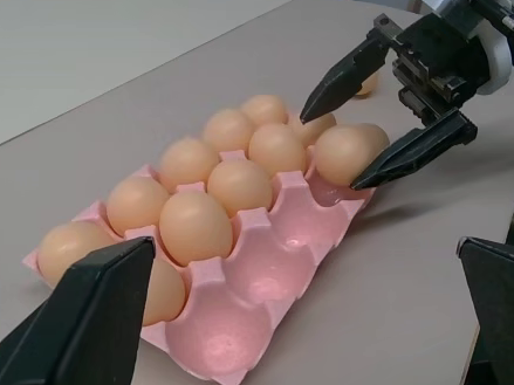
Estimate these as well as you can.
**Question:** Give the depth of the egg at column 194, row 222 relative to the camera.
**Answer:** 24.0 centimeters

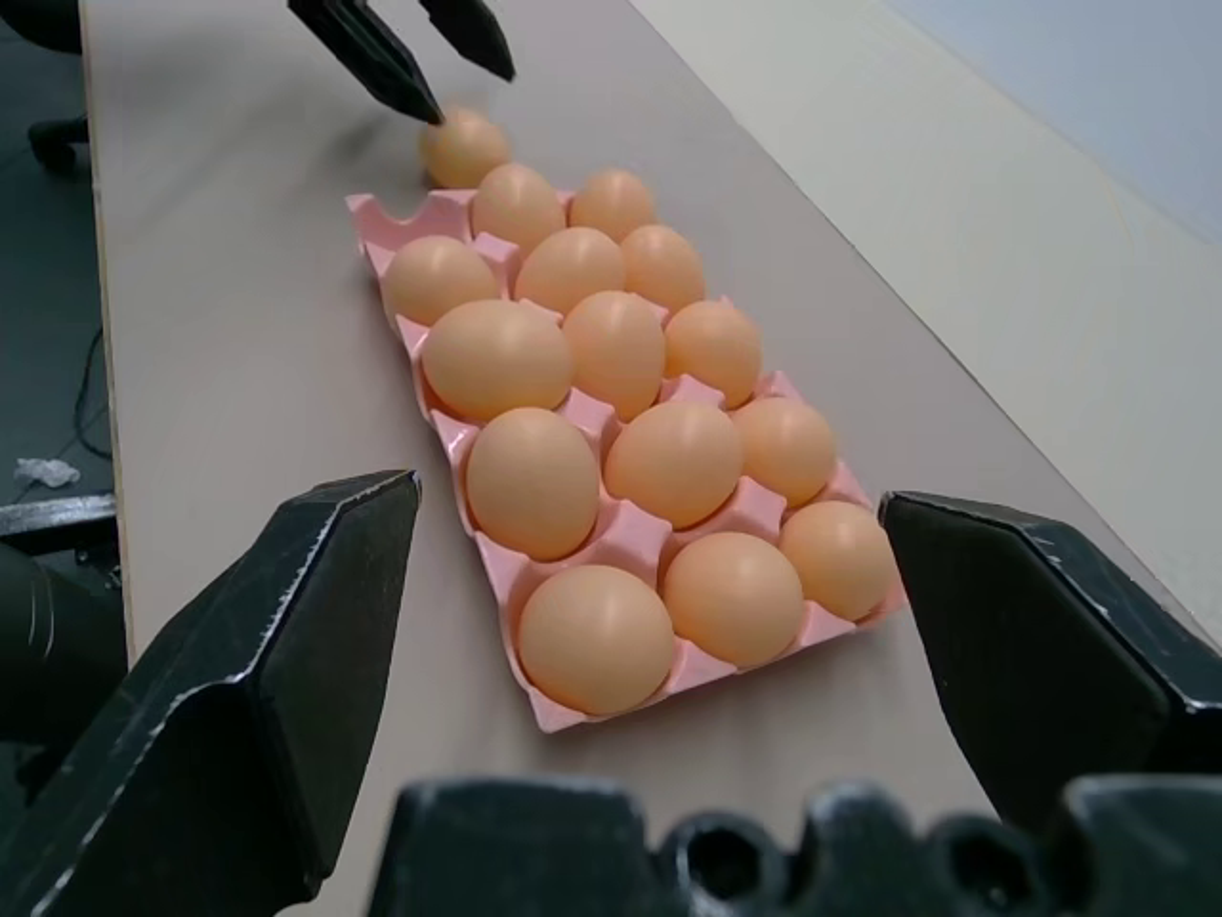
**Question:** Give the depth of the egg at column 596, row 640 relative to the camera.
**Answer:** 19.2 centimeters

